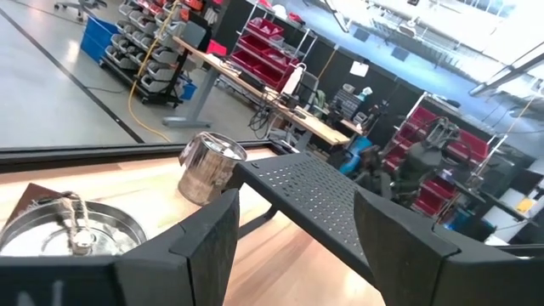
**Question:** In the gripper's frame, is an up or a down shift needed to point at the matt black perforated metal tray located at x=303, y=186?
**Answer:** Move the gripper down.

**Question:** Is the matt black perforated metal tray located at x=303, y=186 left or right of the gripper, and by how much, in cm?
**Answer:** Just about 2.0 centimeters to the right.

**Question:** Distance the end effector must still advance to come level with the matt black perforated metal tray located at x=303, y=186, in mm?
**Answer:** Roughly 167 millimeters.

